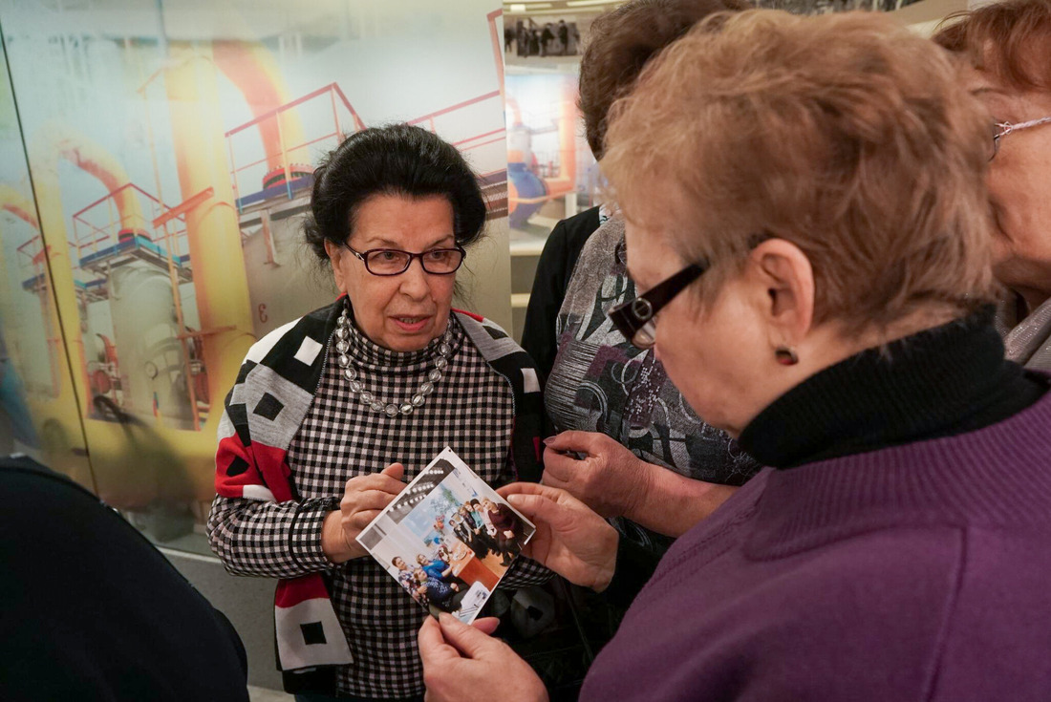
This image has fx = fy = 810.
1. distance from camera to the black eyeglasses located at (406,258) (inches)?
Close to 37.9 in.
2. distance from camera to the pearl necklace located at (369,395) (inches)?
Close to 39.7 in.
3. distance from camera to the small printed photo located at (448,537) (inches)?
Close to 34.6 in.
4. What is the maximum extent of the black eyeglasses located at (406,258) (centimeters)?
Roughly 14.3 cm.
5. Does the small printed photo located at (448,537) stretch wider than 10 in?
No.
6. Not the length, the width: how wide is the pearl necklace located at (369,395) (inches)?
4.9 in or so.
